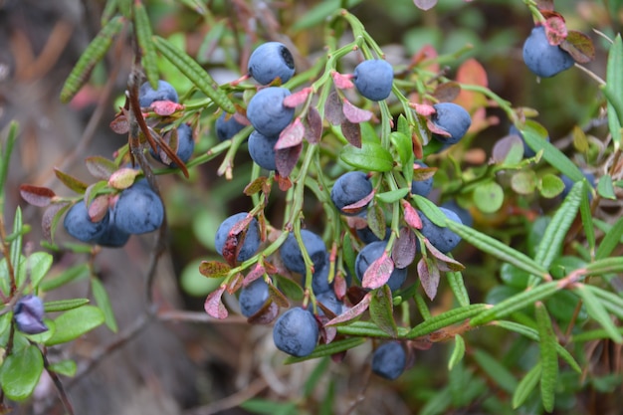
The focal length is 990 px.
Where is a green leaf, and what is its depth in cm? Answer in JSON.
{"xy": [546, 356], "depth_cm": 16.5}
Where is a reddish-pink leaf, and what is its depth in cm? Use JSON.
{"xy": [428, 277], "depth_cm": 16.8}
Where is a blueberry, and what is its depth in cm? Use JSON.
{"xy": [544, 55], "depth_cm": 18.4}
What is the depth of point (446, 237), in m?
0.168
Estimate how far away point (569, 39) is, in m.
0.183
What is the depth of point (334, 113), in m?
0.166
